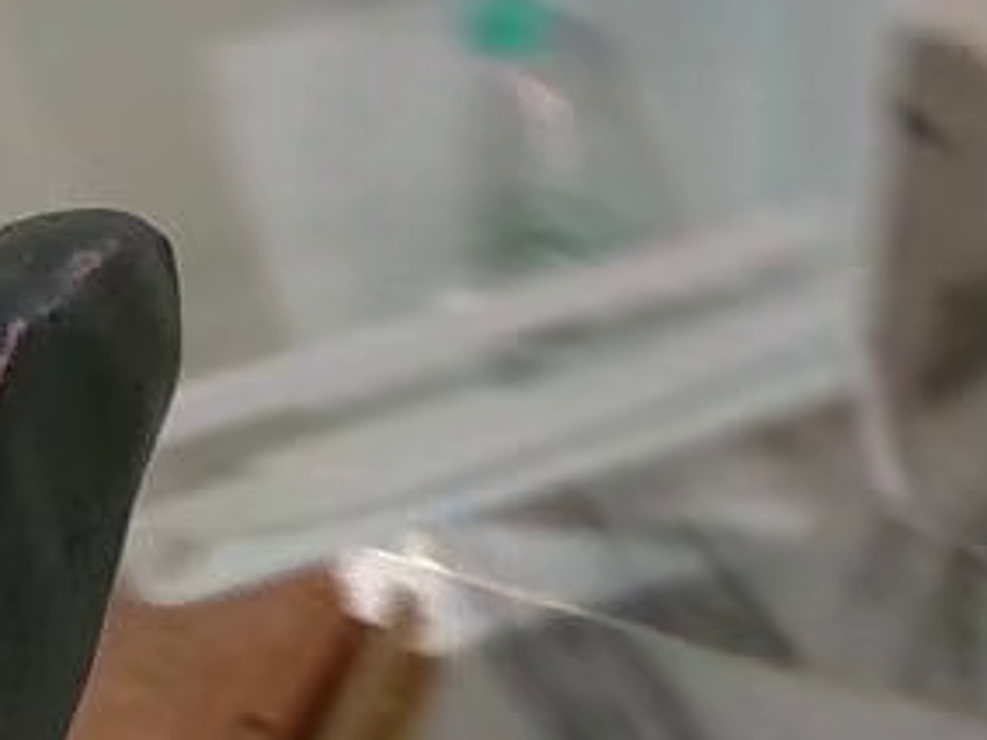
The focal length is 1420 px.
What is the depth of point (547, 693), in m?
0.917
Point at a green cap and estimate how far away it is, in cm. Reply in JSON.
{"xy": [505, 19], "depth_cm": 56.4}
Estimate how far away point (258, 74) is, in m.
0.573
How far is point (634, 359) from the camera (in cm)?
63.3
